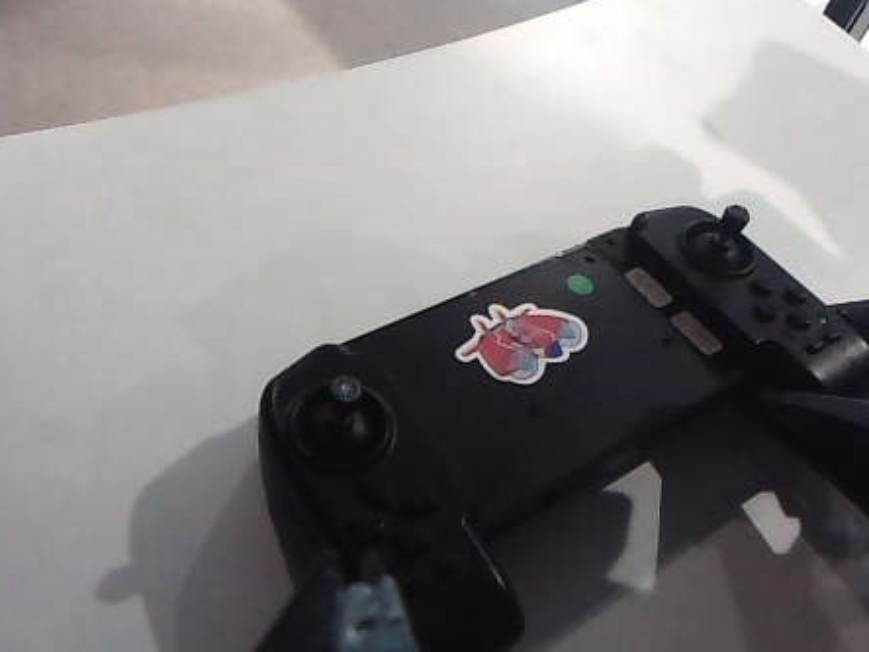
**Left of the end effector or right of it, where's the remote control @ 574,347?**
right

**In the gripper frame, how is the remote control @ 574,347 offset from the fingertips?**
5.9 cm right, 11.2 cm down, 19.5 cm forward

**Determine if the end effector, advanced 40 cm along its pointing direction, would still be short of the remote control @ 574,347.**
no

